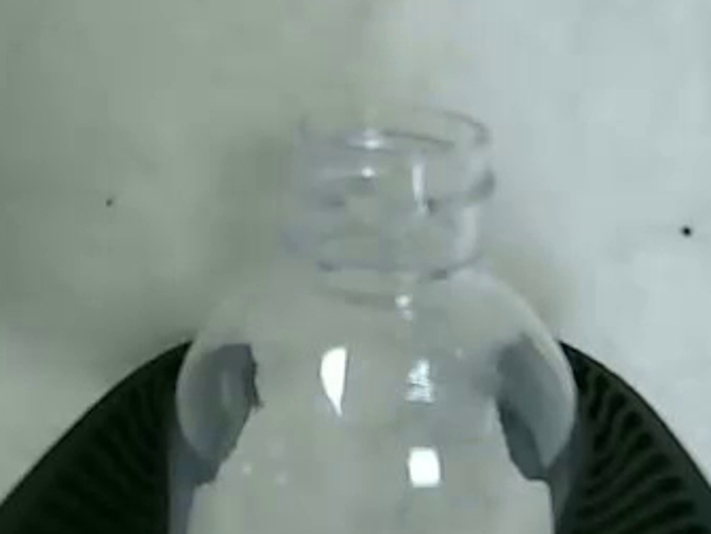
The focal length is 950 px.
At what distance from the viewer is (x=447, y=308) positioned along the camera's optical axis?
12.0 cm

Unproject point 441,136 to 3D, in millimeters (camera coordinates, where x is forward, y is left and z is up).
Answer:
(113, -10, 16)

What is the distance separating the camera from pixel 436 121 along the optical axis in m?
0.113

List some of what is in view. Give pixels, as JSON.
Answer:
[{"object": "clear bottle", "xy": [375, 469]}]

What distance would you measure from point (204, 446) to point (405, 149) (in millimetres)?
44

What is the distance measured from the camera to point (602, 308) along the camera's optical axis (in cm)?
12.2

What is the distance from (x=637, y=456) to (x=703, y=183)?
34 mm

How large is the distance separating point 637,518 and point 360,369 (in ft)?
0.134

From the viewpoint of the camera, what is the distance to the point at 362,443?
0.422 feet

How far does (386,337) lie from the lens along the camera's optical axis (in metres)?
0.120

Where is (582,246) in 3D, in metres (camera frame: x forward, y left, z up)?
(0.119, -0.029, 0.003)

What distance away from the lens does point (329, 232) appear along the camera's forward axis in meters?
0.116

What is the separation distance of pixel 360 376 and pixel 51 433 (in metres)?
0.046

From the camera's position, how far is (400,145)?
0.113 metres

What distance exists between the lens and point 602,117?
0.111m
